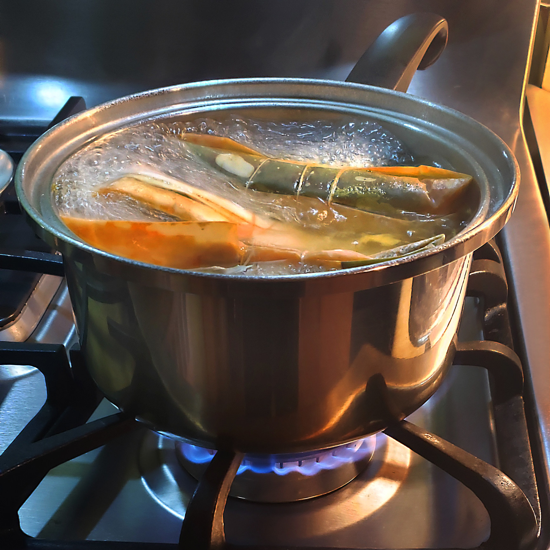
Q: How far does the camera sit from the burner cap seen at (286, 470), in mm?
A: approx. 415 mm
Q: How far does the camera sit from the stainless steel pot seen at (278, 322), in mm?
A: approx. 330 mm
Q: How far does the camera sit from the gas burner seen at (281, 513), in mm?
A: approx. 406 mm
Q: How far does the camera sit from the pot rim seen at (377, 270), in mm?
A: approx. 314 mm
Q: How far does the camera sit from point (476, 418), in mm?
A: approx. 451 mm
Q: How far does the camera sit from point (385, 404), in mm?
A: approx. 372 mm
